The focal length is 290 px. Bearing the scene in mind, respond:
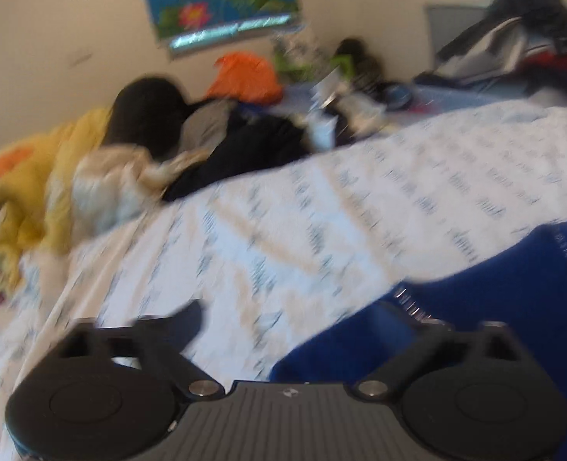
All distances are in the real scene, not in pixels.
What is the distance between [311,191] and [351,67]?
209.5 cm

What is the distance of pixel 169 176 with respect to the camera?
1.635ft

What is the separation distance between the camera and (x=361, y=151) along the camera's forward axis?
44.5 cm

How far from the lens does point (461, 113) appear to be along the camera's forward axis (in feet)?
1.53

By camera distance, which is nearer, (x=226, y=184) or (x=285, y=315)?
(x=285, y=315)

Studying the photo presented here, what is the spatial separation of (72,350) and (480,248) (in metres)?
0.29

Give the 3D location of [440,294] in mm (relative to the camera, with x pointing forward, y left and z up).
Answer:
(191, -118, -48)

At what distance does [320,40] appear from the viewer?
207.4 cm

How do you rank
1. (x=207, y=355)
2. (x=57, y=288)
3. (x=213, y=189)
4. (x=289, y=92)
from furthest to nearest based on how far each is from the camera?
(x=289, y=92) → (x=213, y=189) → (x=57, y=288) → (x=207, y=355)

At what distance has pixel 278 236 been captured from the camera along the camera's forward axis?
0.31 metres

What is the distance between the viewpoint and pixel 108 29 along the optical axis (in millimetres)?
1198

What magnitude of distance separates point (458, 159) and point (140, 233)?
0.48m

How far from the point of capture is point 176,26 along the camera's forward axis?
1.44 metres

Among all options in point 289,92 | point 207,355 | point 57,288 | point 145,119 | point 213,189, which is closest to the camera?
point 207,355

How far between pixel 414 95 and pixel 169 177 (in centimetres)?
66.1

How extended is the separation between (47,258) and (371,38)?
270.4 centimetres

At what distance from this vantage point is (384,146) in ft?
1.44

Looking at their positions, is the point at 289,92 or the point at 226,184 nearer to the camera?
the point at 226,184

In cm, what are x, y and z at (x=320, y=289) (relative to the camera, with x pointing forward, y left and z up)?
(23.5, -3.1, -4.9)

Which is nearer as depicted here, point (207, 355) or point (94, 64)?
point (207, 355)

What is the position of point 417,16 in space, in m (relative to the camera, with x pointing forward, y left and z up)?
(1.581, -1.022, 1.660)

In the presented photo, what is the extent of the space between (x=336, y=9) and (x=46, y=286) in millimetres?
2833

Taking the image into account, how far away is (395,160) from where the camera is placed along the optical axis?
391 millimetres
